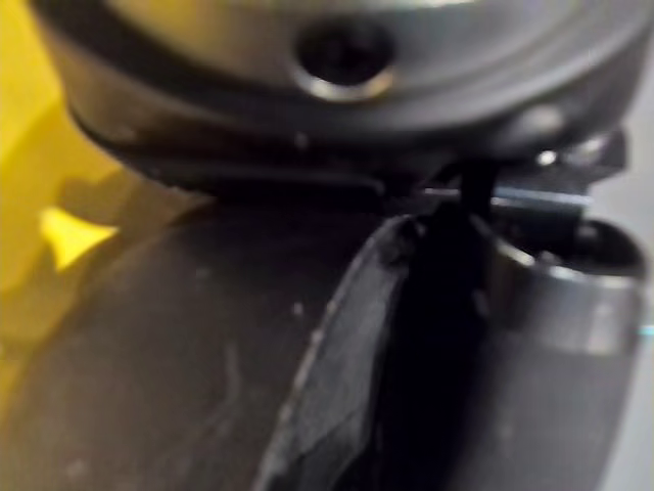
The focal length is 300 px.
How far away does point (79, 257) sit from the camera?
0.240ft

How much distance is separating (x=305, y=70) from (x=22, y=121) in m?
0.078

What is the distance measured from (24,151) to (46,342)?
0.046 metres

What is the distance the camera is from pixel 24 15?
6.1 centimetres

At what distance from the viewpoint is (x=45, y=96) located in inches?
3.13

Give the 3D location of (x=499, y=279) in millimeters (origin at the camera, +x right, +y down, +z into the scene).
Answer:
(28, 3, 54)

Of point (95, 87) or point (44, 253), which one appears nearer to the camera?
point (95, 87)

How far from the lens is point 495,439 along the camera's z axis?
0.208 ft

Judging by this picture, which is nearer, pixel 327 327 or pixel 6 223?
pixel 327 327

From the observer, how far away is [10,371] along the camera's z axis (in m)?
0.063

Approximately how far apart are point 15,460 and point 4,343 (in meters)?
0.032

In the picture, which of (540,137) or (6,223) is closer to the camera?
(540,137)

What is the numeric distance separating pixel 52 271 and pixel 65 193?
0.062ft

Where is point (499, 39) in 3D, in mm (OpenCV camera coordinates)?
(19, -27, 38)

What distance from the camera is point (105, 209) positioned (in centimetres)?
7.6

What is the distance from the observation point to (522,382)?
0.062 m

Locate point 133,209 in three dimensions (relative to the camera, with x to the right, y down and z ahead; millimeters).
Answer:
(-52, -13, 76)

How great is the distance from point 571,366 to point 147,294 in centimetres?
8.4

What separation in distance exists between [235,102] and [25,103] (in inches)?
4.21

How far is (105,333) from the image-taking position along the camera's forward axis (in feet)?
0.185

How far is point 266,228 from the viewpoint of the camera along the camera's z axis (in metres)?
0.060
